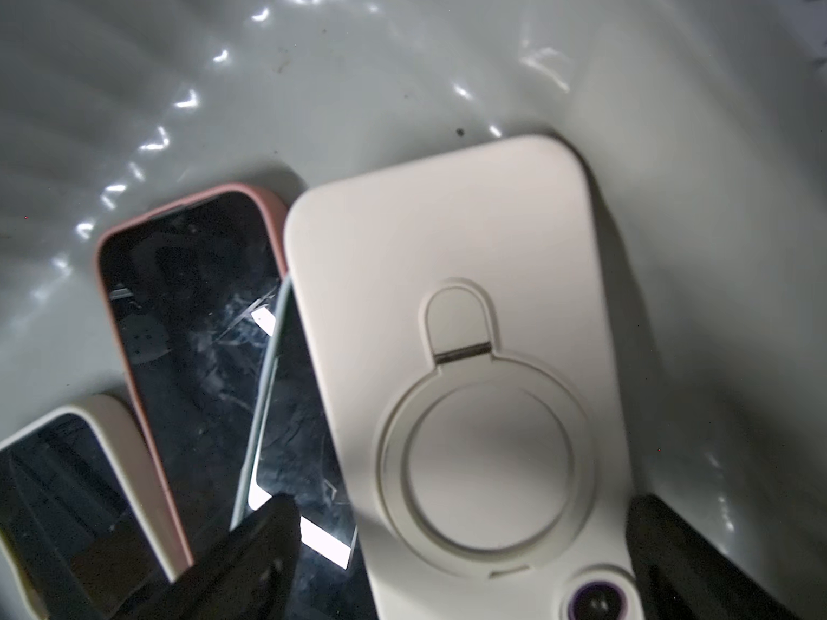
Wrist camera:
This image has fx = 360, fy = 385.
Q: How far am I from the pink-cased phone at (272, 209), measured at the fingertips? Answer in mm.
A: 98 mm.
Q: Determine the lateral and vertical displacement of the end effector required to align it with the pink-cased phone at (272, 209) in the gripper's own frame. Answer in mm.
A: Left 59 mm, up 63 mm.
